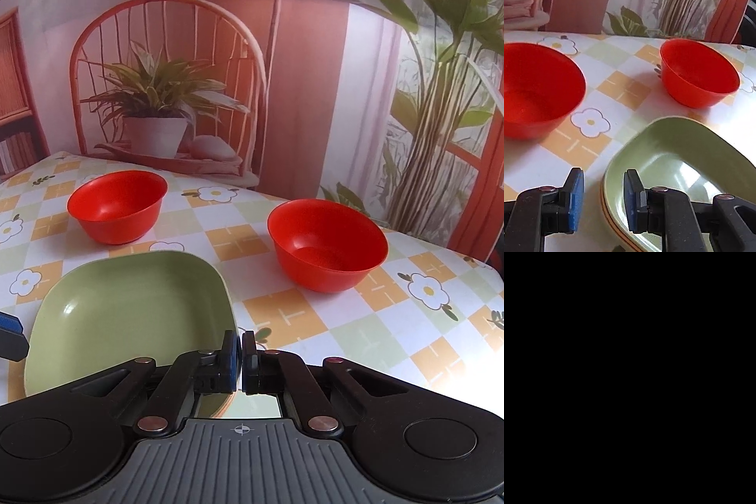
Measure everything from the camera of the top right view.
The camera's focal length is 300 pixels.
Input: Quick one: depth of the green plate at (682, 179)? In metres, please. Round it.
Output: I'd say 0.30 metres.
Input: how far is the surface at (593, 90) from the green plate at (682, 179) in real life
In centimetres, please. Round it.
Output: It's about 15 centimetres.
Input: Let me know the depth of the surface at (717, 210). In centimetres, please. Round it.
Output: Somewhere near 9 centimetres.
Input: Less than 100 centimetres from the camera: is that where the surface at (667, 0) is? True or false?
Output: True
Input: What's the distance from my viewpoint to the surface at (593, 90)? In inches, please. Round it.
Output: It's roughly 14 inches from the lens.
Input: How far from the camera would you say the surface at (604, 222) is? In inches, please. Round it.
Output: Around 10 inches.
